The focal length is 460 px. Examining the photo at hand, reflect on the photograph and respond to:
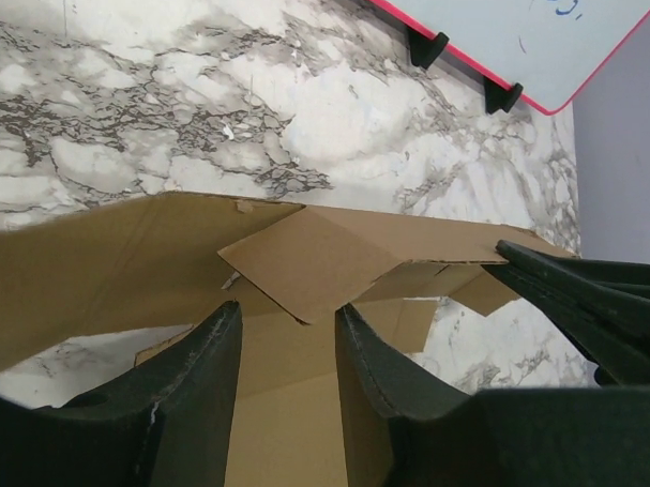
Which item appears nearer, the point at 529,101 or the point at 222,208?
the point at 222,208

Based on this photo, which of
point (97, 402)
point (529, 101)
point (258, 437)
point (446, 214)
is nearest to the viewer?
point (97, 402)

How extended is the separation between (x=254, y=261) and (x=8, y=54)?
0.154 metres

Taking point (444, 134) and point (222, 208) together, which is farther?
point (444, 134)

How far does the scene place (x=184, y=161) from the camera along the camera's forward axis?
256 mm

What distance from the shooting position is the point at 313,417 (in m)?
0.306

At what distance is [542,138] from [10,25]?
0.624 meters

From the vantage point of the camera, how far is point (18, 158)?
0.651ft

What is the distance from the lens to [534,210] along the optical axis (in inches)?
23.88

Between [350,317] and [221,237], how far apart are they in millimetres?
56

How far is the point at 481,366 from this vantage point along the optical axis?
477mm

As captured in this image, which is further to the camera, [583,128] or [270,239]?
[583,128]

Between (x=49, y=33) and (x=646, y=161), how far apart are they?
30.78 inches

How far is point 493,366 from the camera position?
0.497 m

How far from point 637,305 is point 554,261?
39 mm

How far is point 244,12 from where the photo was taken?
29.4 centimetres

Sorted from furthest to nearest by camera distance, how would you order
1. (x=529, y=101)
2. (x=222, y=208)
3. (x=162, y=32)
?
(x=529, y=101)
(x=162, y=32)
(x=222, y=208)

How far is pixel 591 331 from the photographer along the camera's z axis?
176mm

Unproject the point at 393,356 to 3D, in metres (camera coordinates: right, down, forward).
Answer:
(0.014, 0.024, 0.098)

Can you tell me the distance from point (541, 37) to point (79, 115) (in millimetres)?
444

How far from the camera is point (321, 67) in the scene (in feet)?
1.118

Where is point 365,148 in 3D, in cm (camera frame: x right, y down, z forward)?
(3.2, -7.5, 36.9)

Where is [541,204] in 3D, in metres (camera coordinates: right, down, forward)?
(0.286, -0.051, 0.624)
